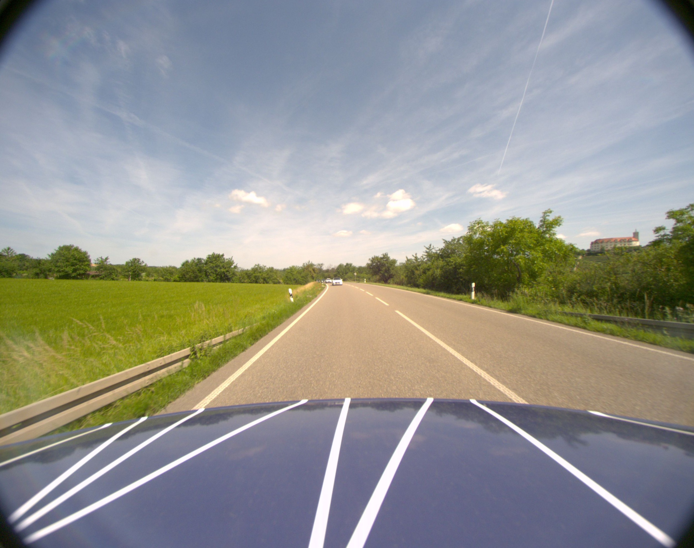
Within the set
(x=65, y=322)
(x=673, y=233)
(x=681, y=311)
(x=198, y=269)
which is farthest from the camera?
(x=198, y=269)

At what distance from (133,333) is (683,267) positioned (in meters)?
20.5

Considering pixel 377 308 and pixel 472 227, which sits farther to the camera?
pixel 472 227

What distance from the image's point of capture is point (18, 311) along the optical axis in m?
16.4

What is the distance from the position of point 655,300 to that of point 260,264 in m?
80.4

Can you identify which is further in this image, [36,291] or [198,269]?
[198,269]

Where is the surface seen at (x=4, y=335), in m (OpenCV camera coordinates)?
(-14.96, 2.56, 10.62)

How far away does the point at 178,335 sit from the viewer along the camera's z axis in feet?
38.1

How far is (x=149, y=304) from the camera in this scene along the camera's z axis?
67.1 feet

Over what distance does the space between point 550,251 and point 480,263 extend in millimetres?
3837

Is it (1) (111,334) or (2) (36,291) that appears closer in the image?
(1) (111,334)

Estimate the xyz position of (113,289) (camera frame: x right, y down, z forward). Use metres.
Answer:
(-31.06, 1.67, 32.30)

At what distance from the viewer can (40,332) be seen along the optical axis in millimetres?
11043

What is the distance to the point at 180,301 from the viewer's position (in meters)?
22.9

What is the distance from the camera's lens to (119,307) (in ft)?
61.2

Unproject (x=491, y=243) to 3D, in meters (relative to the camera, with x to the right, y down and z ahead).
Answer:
(8.98, -2.12, 15.29)

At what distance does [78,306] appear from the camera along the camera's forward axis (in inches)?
736

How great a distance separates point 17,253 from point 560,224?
100769 mm

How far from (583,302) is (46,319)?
26.9 meters

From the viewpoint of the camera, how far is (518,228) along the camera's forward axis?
44.7ft

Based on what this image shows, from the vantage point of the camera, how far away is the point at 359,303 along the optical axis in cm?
1366

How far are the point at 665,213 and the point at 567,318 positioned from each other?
24.1m

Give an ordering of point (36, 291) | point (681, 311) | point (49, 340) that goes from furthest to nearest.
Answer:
1. point (36, 291)
2. point (49, 340)
3. point (681, 311)
